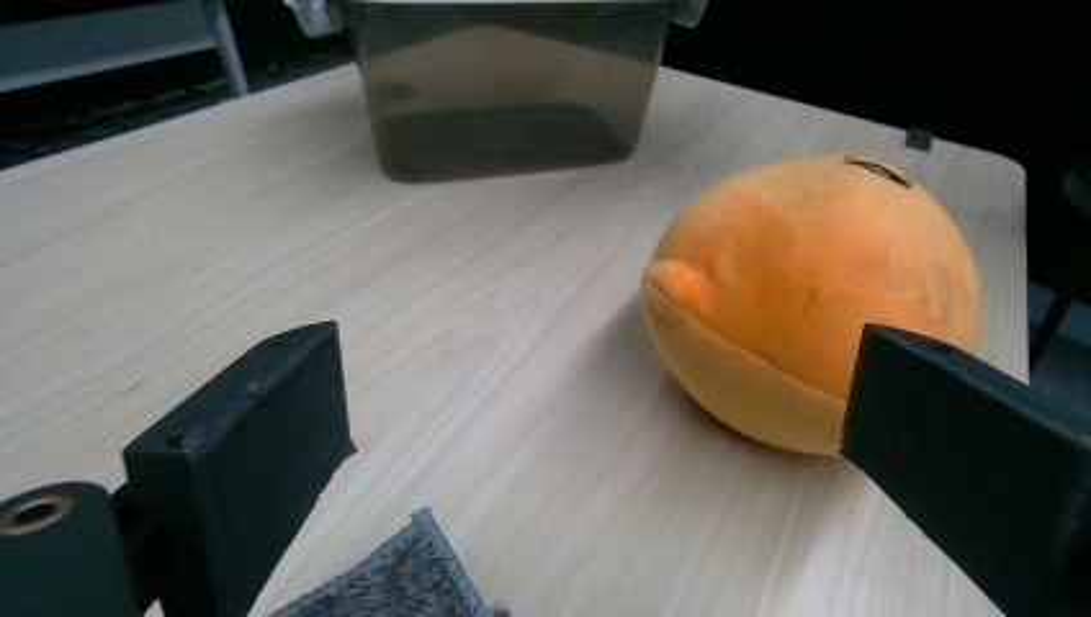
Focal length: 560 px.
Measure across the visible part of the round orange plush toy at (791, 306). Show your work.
Physical span ≈ 12.3 cm
Edges: (681, 388), (936, 200)
Span in pixels = √((936 − 681)² + (388 − 200)²) = 317 px
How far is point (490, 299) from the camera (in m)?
0.30
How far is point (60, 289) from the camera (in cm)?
29.1
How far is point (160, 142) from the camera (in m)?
0.42
